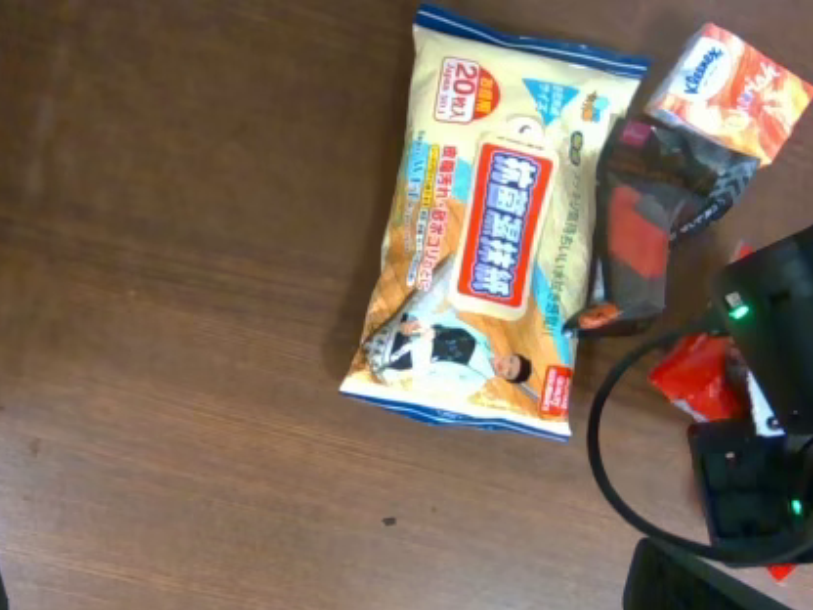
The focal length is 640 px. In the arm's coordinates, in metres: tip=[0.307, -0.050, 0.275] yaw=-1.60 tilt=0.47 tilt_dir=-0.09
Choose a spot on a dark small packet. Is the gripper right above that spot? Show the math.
Dark small packet: pixel (673, 178)
Going straight down, the gripper lands at: (304, 414)
Gap right in the image ~ 0.209 m
Gap up in the image ~ 0.138 m
Image right, in the arm's axes = (cos(yaw), sin(yaw)) = (cos(-1.60), sin(-1.60)) = (-0.029, -1.000)
Image up, in the arm's axes = (-sin(yaw), cos(yaw)) = (1.000, -0.029)
Move = gap right * image right + gap up * image up = 0.209 * (-0.029, -1.000) + 0.138 * (1.000, -0.029) = (0.132, -0.213) m
Target = tip + move = (0.307, -0.050) + (0.132, -0.213) = (0.439, -0.263) m
Distance to move = sqrt(0.132**2 + (-0.213)**2) = 0.251 m
Lined up (within 0.02 m)? 0.251 >= 0.02, so no
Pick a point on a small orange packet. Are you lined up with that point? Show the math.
Small orange packet: pixel (729, 96)
Going straight down, the gripper lands at: (304, 414)
Gap right in the image ~ 0.241 m
Gap up in the image ~ 0.185 m
Image right, in the arm's axes = (cos(yaw), sin(yaw)) = (cos(-1.60), sin(-1.60)) = (-0.029, -1.000)
Image up, in the arm's axes = (-sin(yaw), cos(yaw)) = (1.000, -0.029)
Move = gap right * image right + gap up * image up = 0.241 * (-0.029, -1.000) + 0.185 * (1.000, -0.029) = (0.178, -0.246) m
Target = tip + move = (0.307, -0.050) + (0.178, -0.246) = (0.485, -0.296) m
Distance to move = sqrt(0.178**2 + (-0.246)**2) = 0.304 m
Lined up (within 0.02 m)? 0.304 >= 0.02, so no
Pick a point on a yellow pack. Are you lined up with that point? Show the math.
Yellow pack: pixel (464, 360)
Going straight down, the gripper lands at: (304, 414)
Gap right in the image ~ 0.088 m
Gap up in the image ~ 0.034 m
Image right, in the arm's axes = (cos(yaw), sin(yaw)) = (cos(-1.60), sin(-1.60)) = (-0.029, -1.000)
Image up, in the arm's axes = (-sin(yaw), cos(yaw)) = (1.000, -0.029)
Move = gap right * image right + gap up * image up = 0.088 * (-0.029, -1.000) + 0.034 * (1.000, -0.029) = (0.031, -0.089) m
Target = tip + move = (0.307, -0.050) + (0.031, -0.089) = (0.338, -0.139) m
Distance to move = sqrt(0.031**2 + (-0.089)**2) = 0.094 m
Lined up (within 0.02 m)? 0.094 >= 0.02, so no
